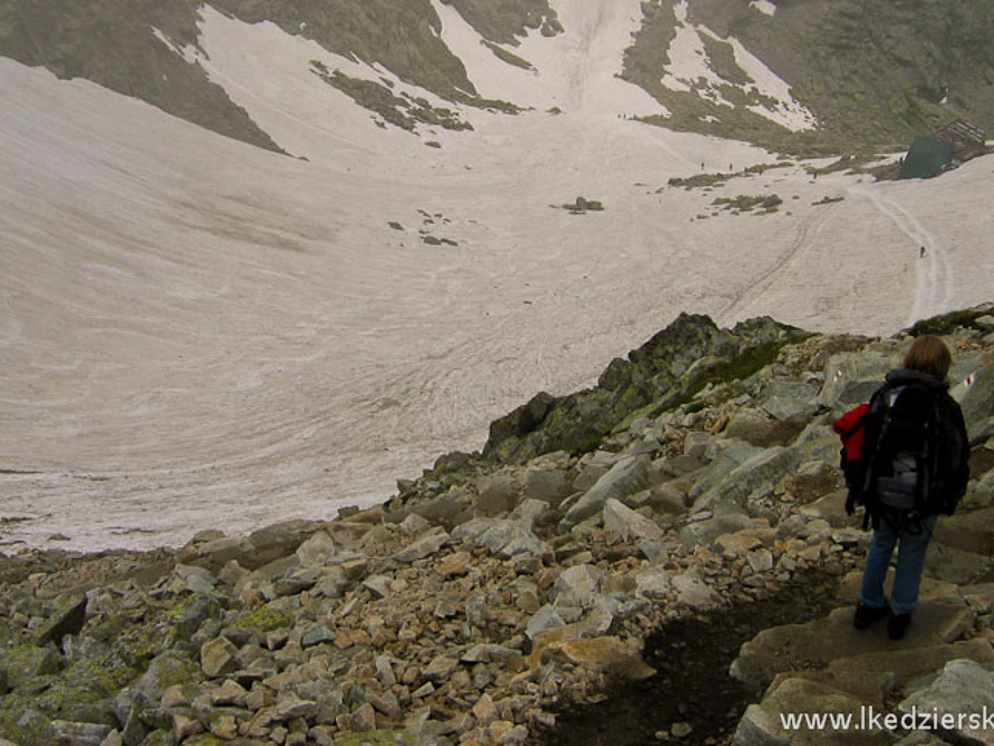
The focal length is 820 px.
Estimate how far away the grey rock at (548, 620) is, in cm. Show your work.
Opposite edges: (525, 634), (564, 619)
True span ≈ 38.4 cm
Span in pixels = sqrt((564 - 525)^2 + (634 - 619)^2) = 42 px
Distance = focal length * true span / span in pixels = 820 * 38.4 / 42 = 749.7 cm
